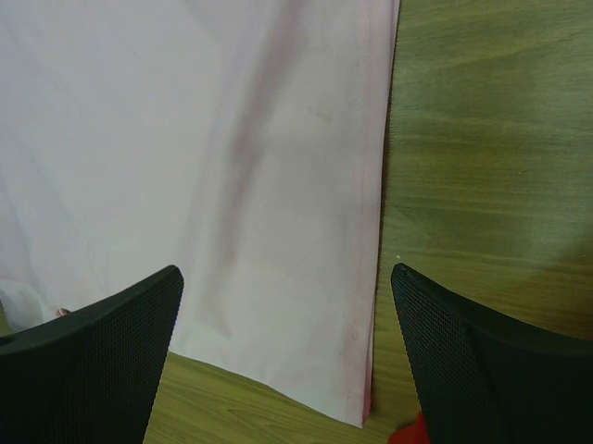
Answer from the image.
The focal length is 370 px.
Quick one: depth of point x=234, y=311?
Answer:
Somewhere near 29.8 centimeters.
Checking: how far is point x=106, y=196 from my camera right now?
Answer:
That's 32.5 centimeters.
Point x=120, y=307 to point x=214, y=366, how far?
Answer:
26.6 centimeters or so.
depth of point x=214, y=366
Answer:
Approximately 33.8 centimeters.
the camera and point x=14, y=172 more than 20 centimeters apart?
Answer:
Yes.
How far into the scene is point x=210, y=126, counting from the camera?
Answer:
Point x=210, y=126 sits about 24.7 centimeters away.
